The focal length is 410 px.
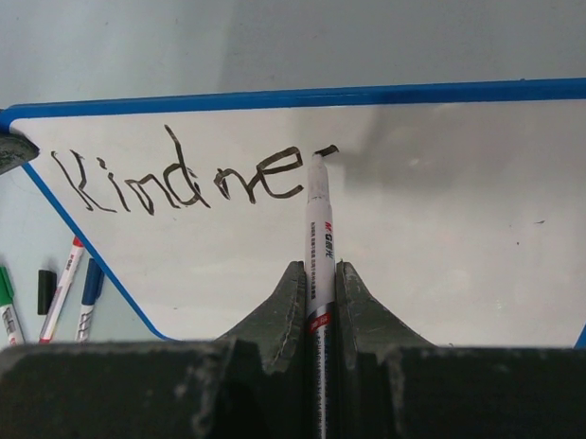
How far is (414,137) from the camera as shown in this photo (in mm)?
158

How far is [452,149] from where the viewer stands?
6.17 inches

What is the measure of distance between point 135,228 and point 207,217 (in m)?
0.052

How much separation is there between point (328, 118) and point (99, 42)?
1.149 feet

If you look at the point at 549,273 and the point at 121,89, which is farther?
the point at 121,89

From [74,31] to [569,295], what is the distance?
48.2 centimetres

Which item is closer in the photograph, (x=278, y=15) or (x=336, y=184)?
(x=336, y=184)

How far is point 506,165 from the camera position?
154 millimetres

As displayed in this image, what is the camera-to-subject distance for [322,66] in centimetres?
34.3

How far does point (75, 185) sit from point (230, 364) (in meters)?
0.231

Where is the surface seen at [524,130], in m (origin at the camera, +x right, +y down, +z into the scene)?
(0.085, -0.033, 0.143)

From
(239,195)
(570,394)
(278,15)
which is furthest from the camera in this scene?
(278,15)

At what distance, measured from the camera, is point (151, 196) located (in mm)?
223

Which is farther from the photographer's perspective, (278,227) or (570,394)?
(278,227)

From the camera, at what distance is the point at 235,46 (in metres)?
0.369

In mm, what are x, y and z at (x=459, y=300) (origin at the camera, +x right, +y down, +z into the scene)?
(92, 45, 216)

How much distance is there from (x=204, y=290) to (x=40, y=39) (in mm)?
347

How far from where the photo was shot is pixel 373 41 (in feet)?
1.085

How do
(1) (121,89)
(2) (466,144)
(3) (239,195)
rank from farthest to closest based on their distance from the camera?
(1) (121,89)
(3) (239,195)
(2) (466,144)

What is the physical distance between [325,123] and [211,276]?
13.8 centimetres

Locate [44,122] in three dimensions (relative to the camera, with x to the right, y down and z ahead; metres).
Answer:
(-0.119, -0.047, 0.206)

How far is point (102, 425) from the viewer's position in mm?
32

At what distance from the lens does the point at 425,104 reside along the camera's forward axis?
14.8cm
